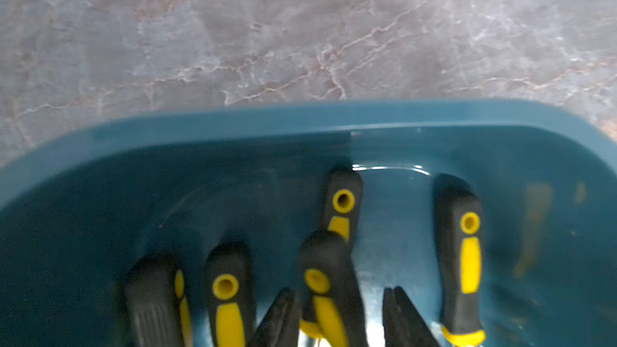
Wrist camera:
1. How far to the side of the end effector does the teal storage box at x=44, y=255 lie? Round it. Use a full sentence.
To be in line with the teal storage box, the fingertips should slide 0.06 meters to the left.
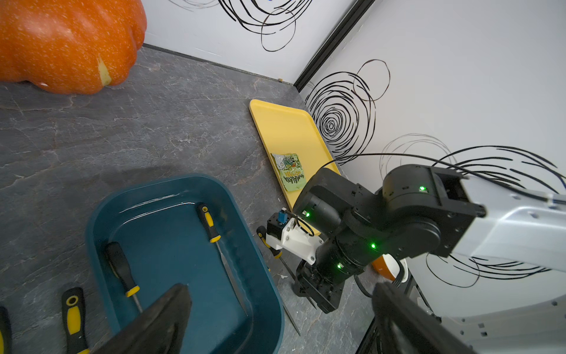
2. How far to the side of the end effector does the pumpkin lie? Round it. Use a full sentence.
To be in line with the pumpkin, the fingertips should slide 0.24 meters to the left.
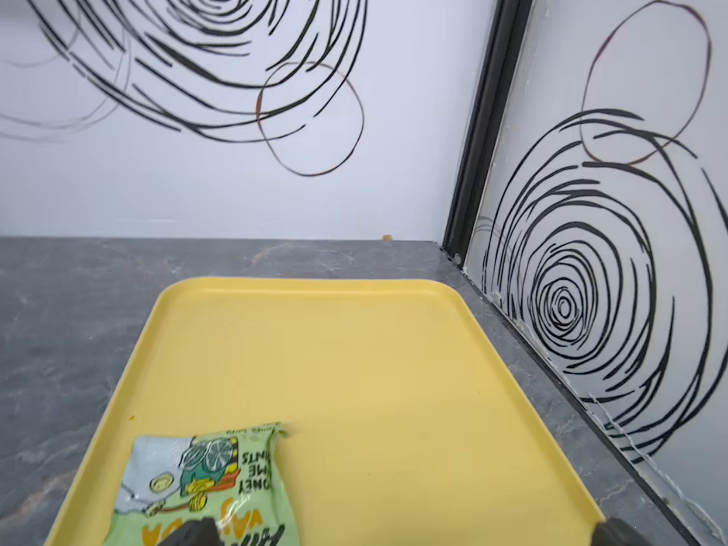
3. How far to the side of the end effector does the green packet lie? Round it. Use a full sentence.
To be in line with the green packet, the fingertips should slide 0.10 meters to the left.
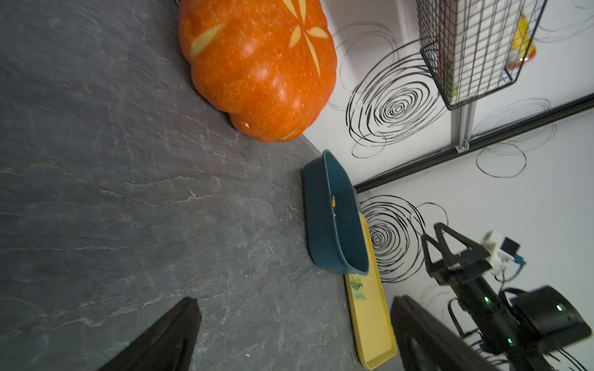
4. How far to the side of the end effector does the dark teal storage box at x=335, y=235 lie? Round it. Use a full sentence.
To be in line with the dark teal storage box, the fingertips should slide 0.07 meters to the right.
